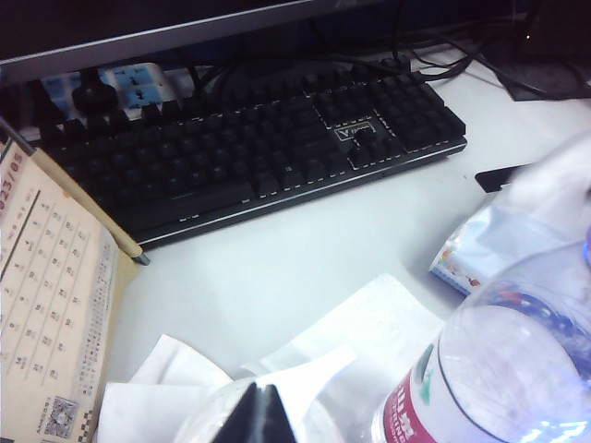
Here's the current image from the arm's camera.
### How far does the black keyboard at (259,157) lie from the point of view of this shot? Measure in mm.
It's 376 millimetres away.

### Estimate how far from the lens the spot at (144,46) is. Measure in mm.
It's about 290 millimetres away.

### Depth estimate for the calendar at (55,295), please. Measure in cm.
Looks like 23.7 centimetres.

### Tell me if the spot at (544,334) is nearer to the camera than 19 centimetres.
Yes.

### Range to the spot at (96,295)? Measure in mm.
Roughly 270 millimetres from the viewpoint.

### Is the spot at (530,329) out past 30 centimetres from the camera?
No.

